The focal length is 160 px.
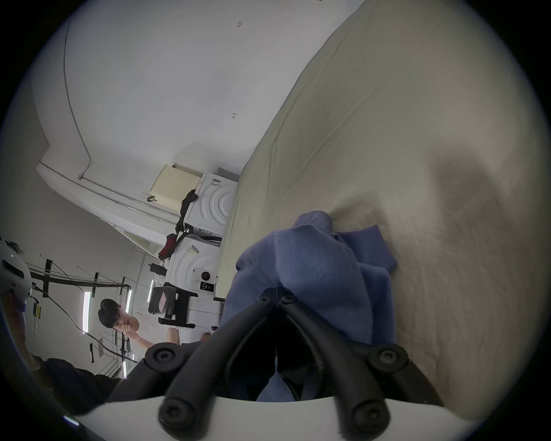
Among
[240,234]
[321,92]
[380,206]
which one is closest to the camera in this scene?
[380,206]

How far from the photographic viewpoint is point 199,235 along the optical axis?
127.5 centimetres

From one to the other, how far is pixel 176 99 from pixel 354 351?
148.1 cm

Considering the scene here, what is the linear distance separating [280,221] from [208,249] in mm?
1071

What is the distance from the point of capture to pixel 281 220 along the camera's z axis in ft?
0.805

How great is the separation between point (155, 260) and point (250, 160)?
5.238 meters

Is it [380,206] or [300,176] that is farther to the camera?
[300,176]

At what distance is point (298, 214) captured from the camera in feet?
0.674

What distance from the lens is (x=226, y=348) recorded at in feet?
0.163

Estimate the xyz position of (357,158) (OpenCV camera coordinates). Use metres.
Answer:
(0.075, -0.057, 0.131)

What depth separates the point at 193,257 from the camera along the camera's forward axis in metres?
1.084

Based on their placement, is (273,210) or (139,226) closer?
(273,210)

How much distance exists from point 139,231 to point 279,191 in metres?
2.620

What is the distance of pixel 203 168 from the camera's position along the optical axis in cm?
156.8

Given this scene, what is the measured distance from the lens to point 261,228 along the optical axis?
12.97 inches

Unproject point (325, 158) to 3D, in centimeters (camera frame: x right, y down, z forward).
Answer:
(6.0, -7.6, 18.3)

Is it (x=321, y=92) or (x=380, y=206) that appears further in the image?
(x=321, y=92)

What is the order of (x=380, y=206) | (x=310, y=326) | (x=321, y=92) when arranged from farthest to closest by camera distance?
(x=321, y=92)
(x=380, y=206)
(x=310, y=326)

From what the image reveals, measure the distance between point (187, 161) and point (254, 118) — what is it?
911 millimetres

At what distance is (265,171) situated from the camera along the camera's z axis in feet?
1.525

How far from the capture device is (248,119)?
102.4cm

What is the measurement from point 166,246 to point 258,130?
1.158 metres

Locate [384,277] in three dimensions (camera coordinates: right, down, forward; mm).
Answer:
(63, 33, 77)
